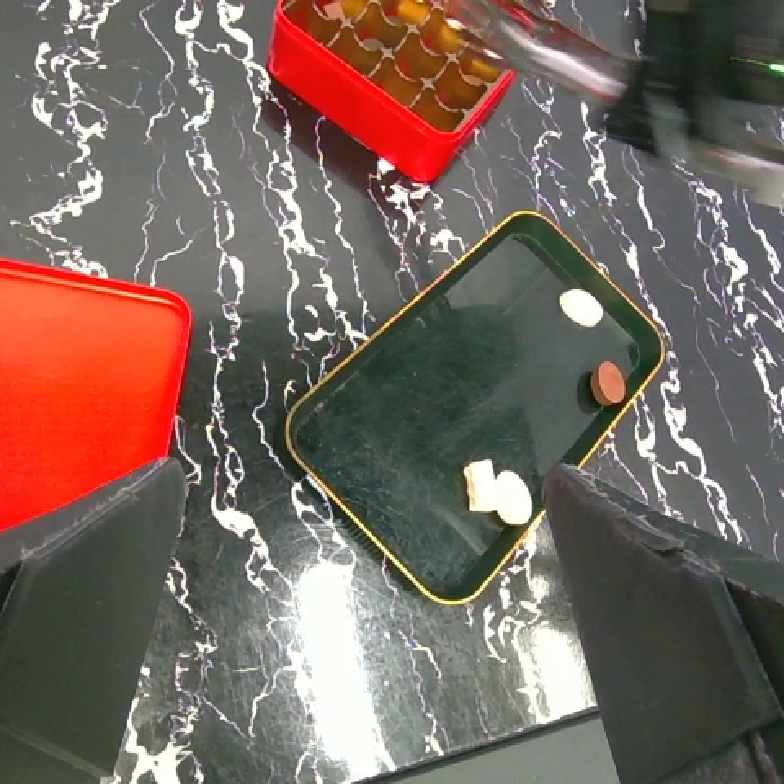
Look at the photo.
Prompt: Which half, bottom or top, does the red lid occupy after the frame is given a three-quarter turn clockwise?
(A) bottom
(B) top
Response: A

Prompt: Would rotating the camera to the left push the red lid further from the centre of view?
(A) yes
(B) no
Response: B

